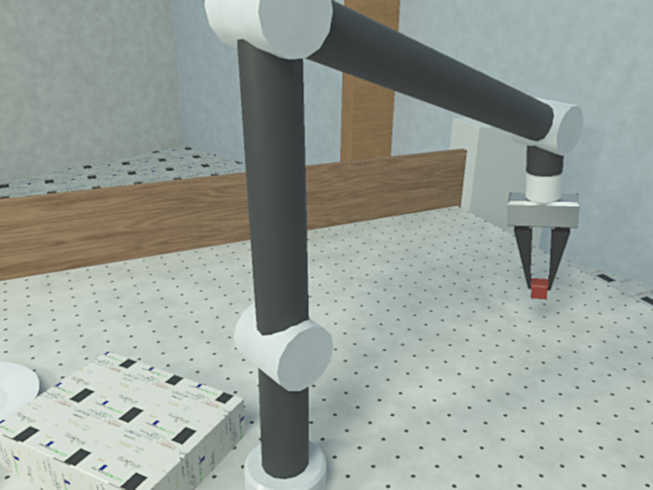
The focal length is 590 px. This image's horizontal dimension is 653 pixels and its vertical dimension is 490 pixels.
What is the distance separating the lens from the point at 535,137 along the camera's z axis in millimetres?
814

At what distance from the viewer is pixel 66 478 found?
2.193 ft

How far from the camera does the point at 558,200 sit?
2.906 ft

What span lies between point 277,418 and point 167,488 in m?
0.142

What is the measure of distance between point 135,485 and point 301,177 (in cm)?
36.7

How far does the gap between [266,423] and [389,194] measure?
0.924 metres

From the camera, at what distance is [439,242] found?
1.364 metres

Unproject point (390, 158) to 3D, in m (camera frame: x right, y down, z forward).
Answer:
(0.156, -0.210, 1.442)

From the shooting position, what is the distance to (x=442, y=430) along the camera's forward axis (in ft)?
2.584

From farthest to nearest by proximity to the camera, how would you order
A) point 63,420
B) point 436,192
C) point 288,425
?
point 436,192 > point 63,420 > point 288,425

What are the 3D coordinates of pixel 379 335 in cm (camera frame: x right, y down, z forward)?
(9.0, 15.4, 99.9)

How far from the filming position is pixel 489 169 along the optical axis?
2.184 meters

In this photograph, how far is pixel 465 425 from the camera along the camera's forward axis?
0.796 meters

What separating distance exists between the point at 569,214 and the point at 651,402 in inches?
11.80

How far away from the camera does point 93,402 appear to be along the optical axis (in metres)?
0.750

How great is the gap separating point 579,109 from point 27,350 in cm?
90.7

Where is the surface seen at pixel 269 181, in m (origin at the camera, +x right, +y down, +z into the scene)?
(-0.049, -0.056, 0.522)

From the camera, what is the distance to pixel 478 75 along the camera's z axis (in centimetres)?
67.2

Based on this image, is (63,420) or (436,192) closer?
(63,420)

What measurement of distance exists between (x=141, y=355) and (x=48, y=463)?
280 millimetres

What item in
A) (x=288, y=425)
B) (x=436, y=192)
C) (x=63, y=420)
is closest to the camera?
(x=288, y=425)
